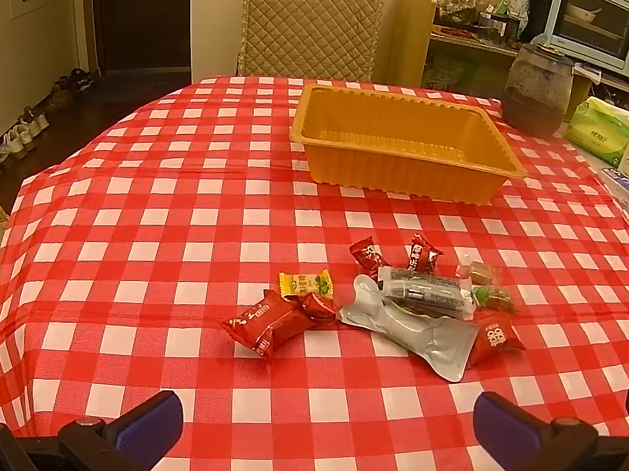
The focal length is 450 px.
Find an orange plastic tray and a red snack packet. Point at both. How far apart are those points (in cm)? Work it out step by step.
Orange plastic tray: at (435, 133), depth ~ 63.3 cm
Red snack packet: at (272, 320), depth ~ 33.5 cm
Gap across the image ~ 32.6 cm
Depth gap = 63.3 - 33.5 = 29.8 cm
Distance = sqrt(gap across the image**2 + depth gap**2) = sqrt(32.6**2 + 29.8**2) = 44.2 cm
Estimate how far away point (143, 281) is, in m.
0.385
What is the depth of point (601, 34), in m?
1.152
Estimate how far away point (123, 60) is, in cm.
280.8
